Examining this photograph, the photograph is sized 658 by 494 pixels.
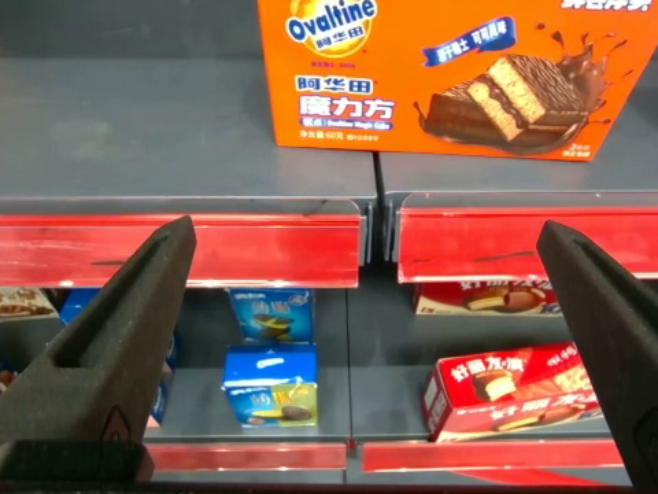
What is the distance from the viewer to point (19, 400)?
0.228 ft

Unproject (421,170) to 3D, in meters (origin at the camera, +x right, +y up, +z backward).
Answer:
(0.049, 0.040, -0.236)

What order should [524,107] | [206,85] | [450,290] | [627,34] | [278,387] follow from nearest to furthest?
[627,34] < [524,107] < [206,85] < [278,387] < [450,290]

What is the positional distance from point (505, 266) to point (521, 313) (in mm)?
411

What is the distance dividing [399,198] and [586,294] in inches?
5.26

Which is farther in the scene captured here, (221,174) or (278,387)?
(278,387)

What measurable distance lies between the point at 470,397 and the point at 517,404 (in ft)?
0.160

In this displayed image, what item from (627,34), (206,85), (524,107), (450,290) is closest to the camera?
(627,34)

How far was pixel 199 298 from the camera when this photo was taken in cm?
65.0

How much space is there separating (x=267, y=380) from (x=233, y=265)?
26.4cm

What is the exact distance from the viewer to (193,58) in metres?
0.311

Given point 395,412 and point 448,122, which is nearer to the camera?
point 448,122

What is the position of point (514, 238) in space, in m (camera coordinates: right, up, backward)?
(0.094, 0.004, -0.225)

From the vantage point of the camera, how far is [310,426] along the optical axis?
54.0 centimetres

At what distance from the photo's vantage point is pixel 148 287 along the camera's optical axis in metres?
0.094

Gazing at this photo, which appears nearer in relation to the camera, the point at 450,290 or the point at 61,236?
the point at 61,236

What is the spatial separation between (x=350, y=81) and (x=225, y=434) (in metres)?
0.468

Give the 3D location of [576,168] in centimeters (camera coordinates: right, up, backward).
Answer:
(13.2, 4.2, -23.6)

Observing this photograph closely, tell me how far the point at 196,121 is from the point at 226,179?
5.6cm

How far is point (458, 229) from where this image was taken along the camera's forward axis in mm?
223

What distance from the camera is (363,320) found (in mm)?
615

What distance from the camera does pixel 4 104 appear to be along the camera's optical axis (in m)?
0.284

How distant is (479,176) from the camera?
0.764 feet
